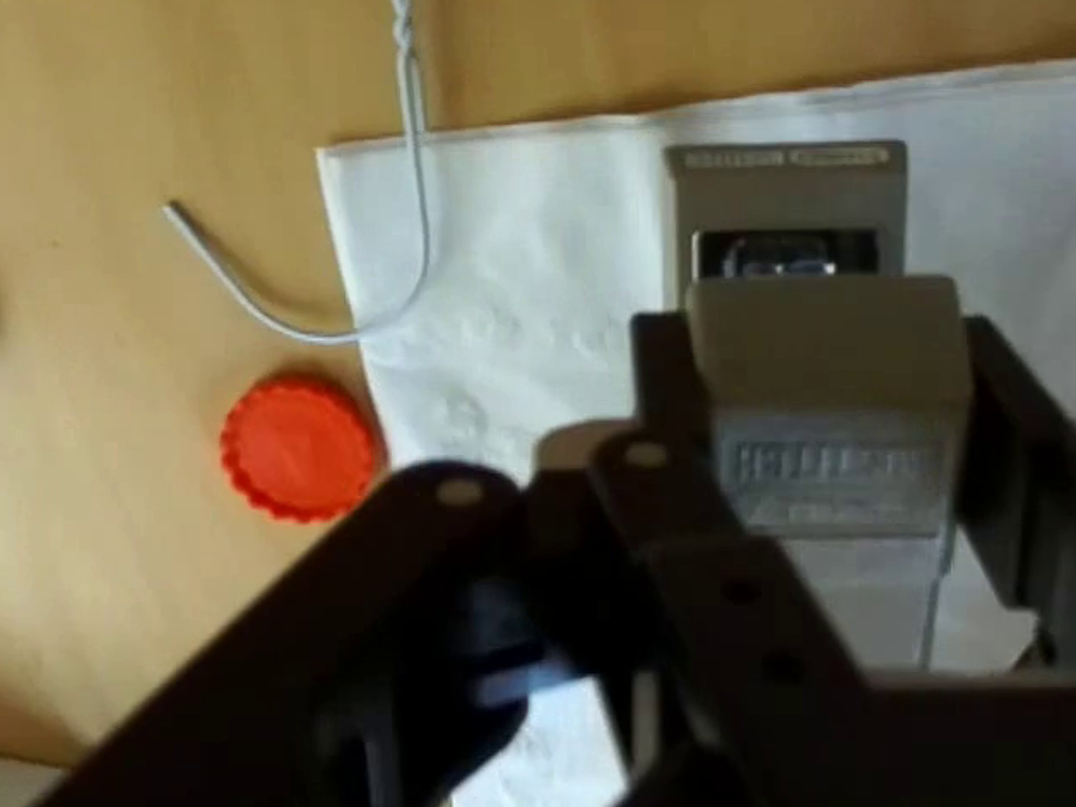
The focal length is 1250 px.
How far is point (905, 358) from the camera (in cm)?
14.9
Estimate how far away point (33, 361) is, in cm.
26.7
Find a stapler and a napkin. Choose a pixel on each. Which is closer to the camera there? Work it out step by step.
Stapler: at (789, 185), depth ≈ 18.0 cm
Napkin: at (514, 286), depth ≈ 24.4 cm
Comparison: 18.0 < 24.4
Closer to the camera: stapler
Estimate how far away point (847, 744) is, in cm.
7.9
